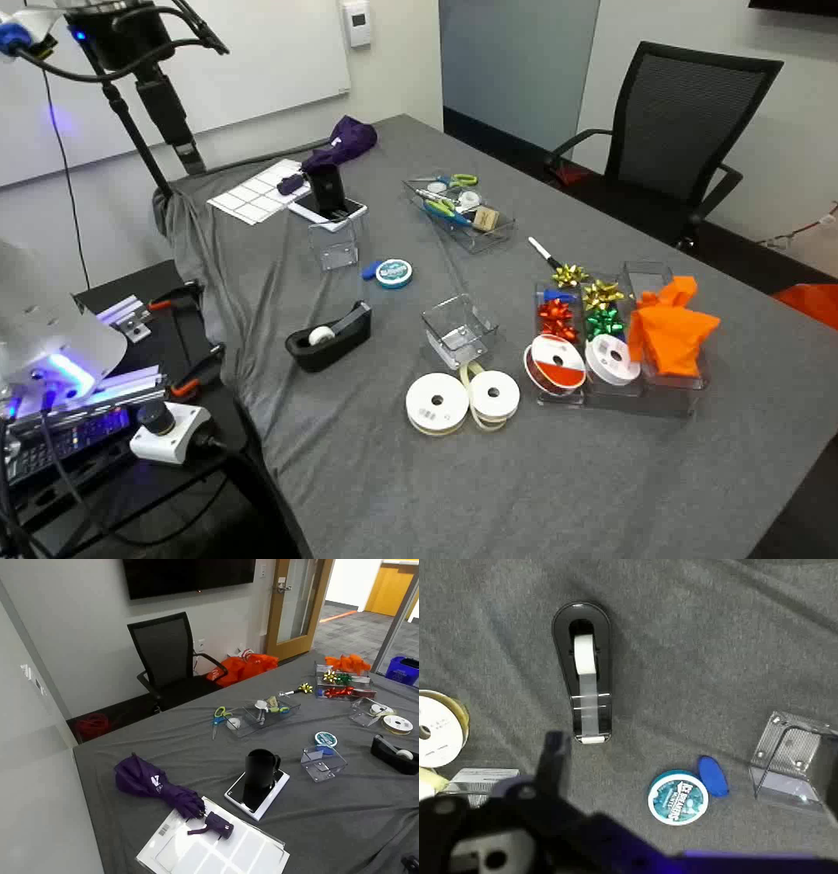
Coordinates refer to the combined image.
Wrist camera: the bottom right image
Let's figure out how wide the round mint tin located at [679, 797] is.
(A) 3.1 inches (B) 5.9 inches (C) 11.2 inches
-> (A) 3.1 inches
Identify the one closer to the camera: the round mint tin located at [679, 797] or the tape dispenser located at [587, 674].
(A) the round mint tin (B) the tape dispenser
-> (B) the tape dispenser
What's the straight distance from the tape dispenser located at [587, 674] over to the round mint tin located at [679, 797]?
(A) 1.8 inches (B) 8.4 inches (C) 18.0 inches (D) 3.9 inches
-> (B) 8.4 inches
